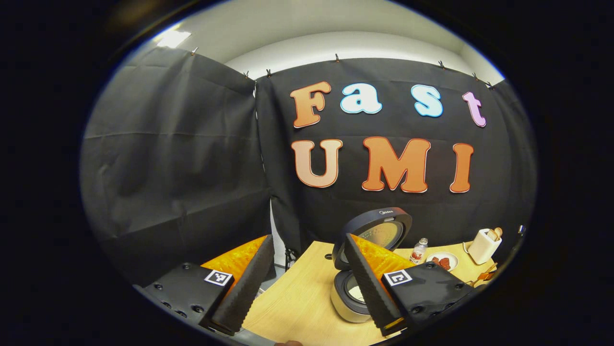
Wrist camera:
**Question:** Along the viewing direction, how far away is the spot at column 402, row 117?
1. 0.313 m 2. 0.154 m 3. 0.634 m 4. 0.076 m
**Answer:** 3

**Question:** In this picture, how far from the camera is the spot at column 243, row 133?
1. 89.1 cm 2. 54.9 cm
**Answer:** 1

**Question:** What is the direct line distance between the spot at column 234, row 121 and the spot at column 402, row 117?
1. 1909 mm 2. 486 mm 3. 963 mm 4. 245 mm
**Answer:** 3

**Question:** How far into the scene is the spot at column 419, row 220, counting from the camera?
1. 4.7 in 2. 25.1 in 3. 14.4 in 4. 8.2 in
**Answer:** 2

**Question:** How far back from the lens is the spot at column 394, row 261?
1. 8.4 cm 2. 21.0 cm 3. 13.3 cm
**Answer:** 1

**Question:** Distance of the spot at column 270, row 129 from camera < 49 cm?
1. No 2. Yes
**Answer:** 1

